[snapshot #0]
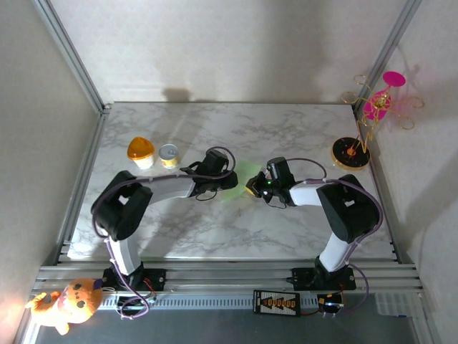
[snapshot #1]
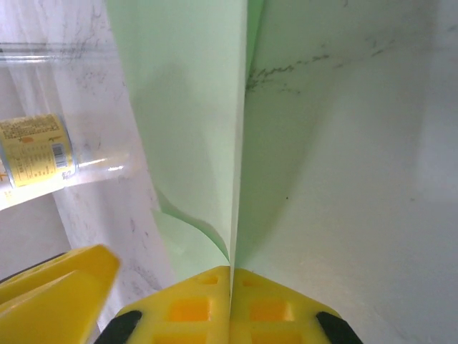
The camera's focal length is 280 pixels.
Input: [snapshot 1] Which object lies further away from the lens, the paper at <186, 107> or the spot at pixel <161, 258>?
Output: spot at pixel <161, 258>
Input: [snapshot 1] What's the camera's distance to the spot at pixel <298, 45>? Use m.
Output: 0.071
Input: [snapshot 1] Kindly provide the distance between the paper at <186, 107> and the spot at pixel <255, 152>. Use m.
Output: 0.040
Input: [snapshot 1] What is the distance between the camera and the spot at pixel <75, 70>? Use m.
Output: 0.226
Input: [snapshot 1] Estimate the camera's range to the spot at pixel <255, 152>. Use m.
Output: 0.093
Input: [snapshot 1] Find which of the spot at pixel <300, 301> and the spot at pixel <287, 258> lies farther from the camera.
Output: spot at pixel <287, 258>
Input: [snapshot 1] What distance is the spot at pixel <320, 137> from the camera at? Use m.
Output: 0.073
